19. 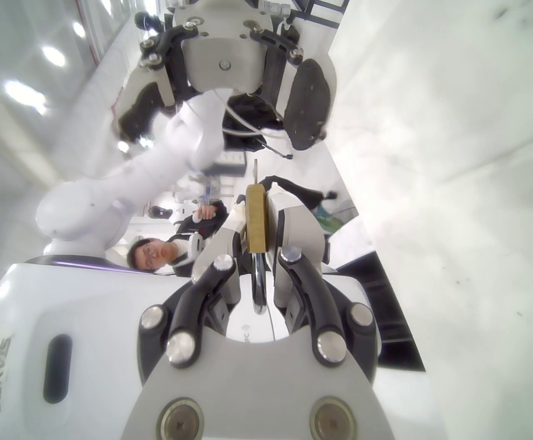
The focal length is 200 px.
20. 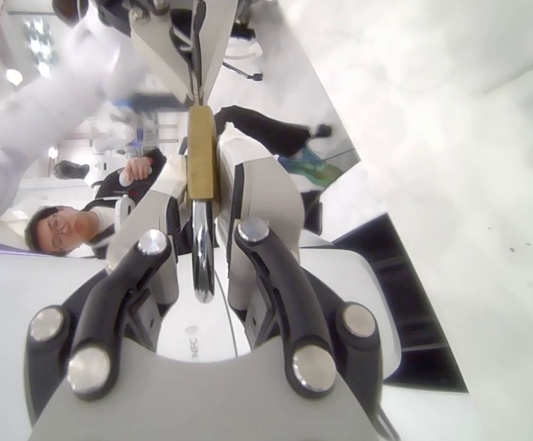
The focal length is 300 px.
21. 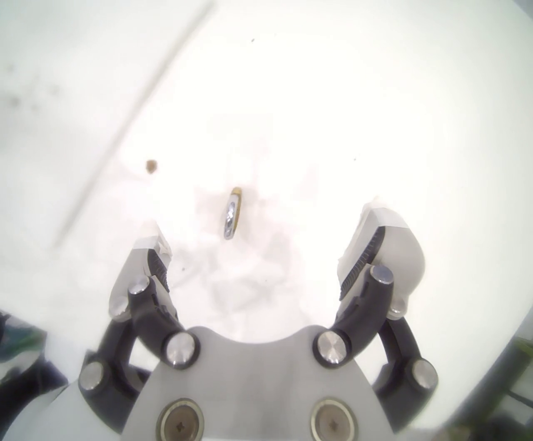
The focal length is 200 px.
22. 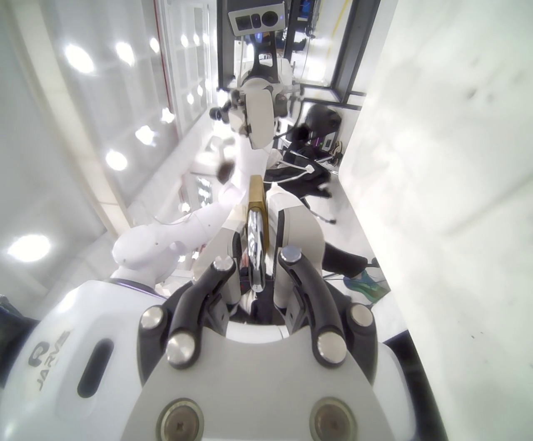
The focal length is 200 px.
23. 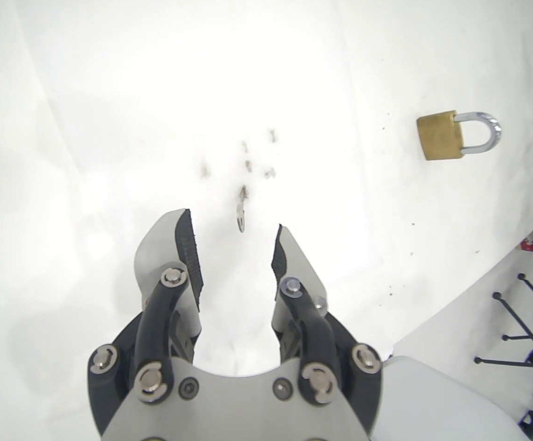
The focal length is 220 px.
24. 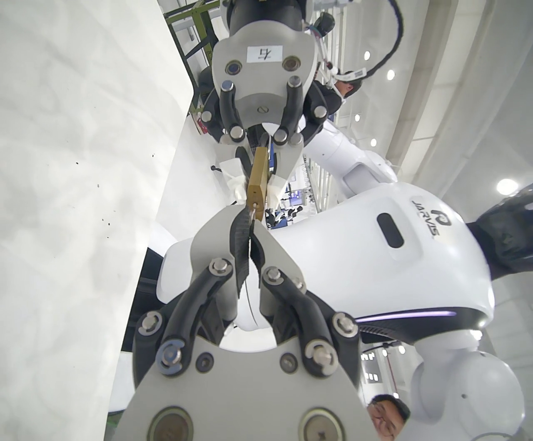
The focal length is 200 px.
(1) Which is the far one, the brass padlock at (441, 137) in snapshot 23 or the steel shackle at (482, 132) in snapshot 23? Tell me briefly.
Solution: The more distant is the steel shackle.
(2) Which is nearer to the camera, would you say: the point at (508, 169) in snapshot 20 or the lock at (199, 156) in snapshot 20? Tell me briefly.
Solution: That's the lock at (199, 156) in snapshot 20.
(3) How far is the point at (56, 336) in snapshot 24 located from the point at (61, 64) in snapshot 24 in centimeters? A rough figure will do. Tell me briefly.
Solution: They're about 30 centimeters apart.
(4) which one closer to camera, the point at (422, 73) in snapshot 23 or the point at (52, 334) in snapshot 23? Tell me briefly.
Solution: Closer: the point at (52, 334) in snapshot 23
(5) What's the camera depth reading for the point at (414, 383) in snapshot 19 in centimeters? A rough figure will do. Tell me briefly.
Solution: That's 46 centimeters.
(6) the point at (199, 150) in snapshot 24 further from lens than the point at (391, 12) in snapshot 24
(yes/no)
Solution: No.
